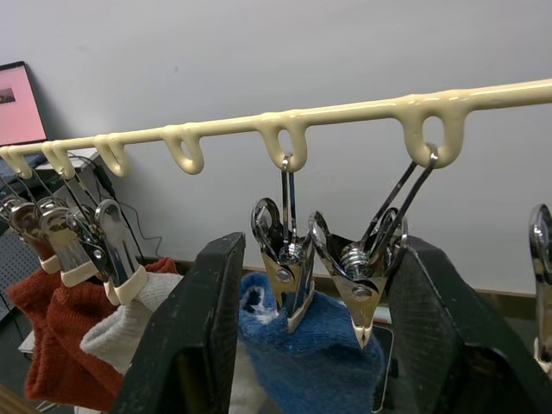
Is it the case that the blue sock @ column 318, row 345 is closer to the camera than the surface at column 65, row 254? yes
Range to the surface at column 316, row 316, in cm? 11.7
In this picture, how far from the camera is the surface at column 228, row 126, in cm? 10.1
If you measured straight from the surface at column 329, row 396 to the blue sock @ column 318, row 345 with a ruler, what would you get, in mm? 36
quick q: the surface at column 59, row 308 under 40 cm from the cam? yes
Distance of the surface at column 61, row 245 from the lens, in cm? 18.5
